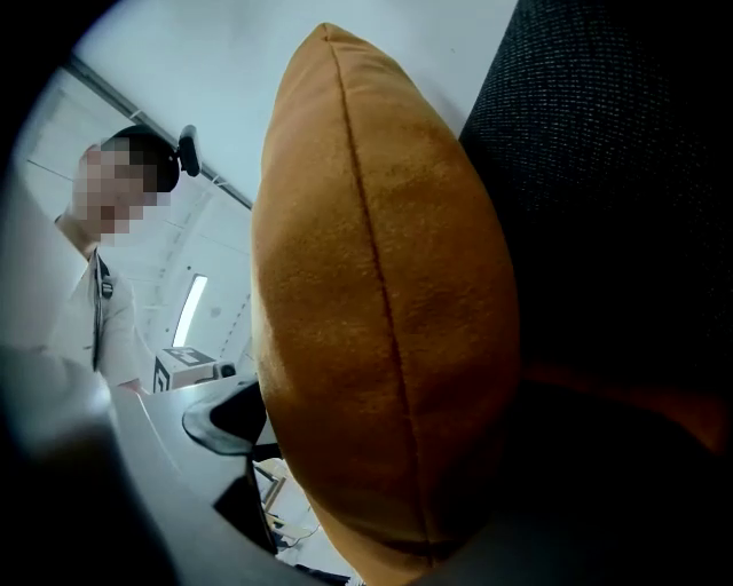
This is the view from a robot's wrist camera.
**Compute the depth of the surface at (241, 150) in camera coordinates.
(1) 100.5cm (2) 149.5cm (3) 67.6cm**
3

